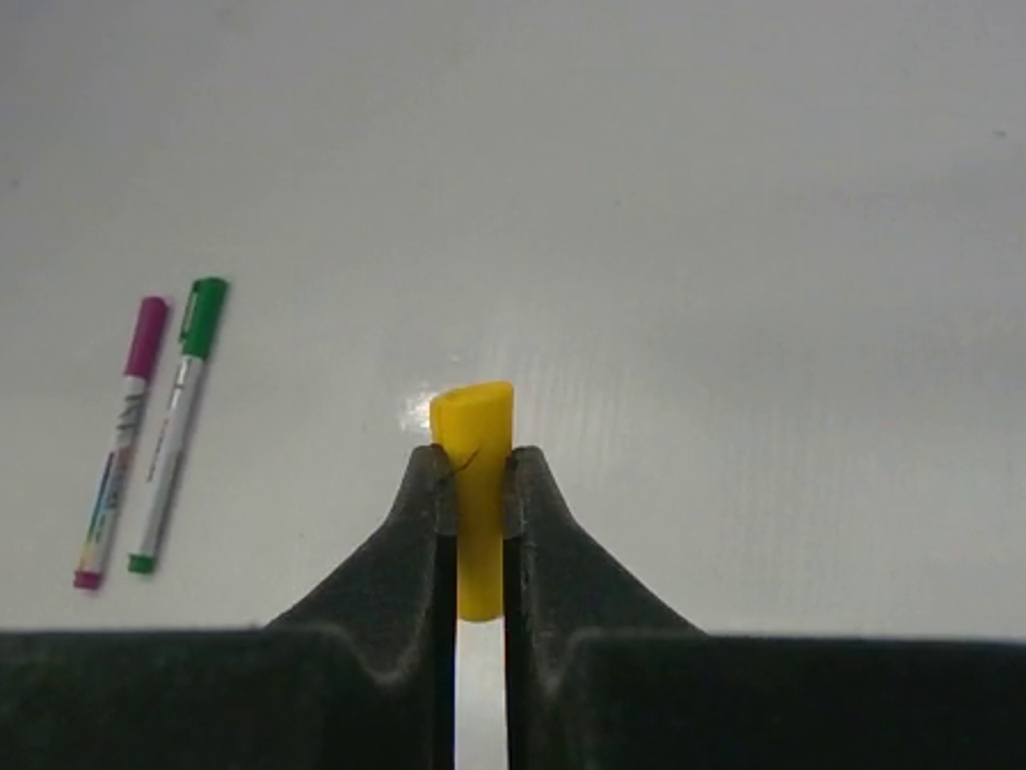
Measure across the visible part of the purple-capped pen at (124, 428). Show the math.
Real span ≈ 14.0 cm
Endpoints: (85, 589), (157, 298)
Span in the image = √((157 − 85)² + (589 − 298)²) = 300 px
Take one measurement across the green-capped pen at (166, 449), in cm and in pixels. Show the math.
Real span ≈ 13.9 cm
Endpoints: (135, 572), (211, 278)
Span in the image = √((211 − 135)² + (572 − 278)²) = 304 px
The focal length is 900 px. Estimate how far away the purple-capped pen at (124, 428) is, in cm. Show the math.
Depth = focal length × real span ÷ span in the image = 900 × 14.0 ÷ 300 = 42.0 cm
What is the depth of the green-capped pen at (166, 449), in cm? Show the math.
Depth = focal length × real span ÷ span in the image = 900 × 13.9 ÷ 304 = 41.2 cm
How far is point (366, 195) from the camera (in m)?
0.41
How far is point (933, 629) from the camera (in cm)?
25.3
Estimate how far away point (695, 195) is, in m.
0.34
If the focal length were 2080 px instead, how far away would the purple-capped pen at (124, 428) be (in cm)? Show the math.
Depth = focal length × real span ÷ span in the image = 2080 × 14.0 ÷ 300 = 97.1 cm
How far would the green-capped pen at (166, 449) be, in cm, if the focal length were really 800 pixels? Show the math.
Depth = focal length × real span ÷ span in the image = 800 × 13.9 ÷ 304 = 36.6 cm
